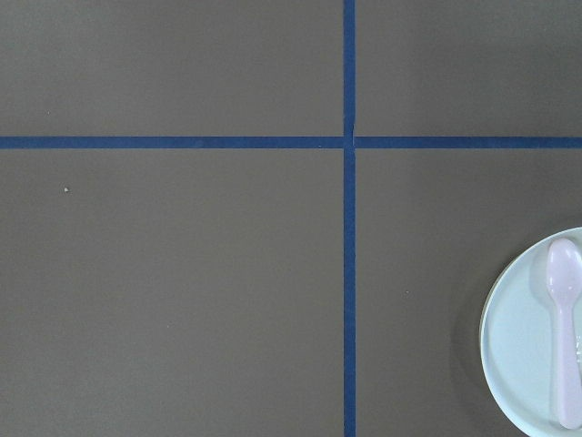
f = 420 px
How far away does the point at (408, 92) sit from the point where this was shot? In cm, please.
approx. 38.1 cm

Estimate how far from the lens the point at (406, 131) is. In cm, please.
approx. 38.1 cm

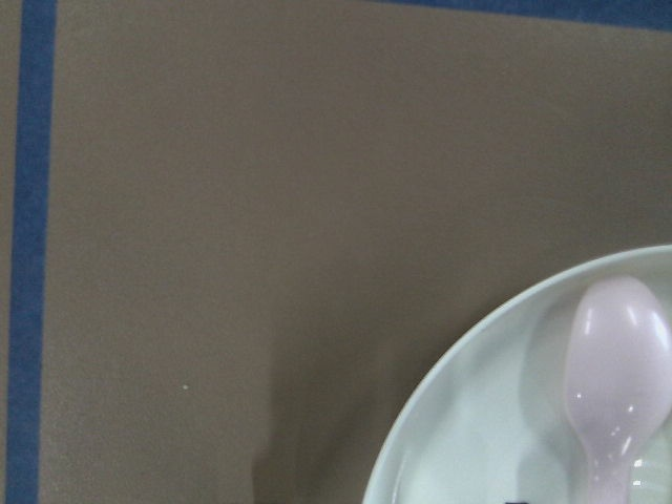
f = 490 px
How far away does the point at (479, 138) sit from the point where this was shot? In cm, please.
approx. 15.7 cm

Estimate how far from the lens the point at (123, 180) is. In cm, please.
approx. 15.3 cm

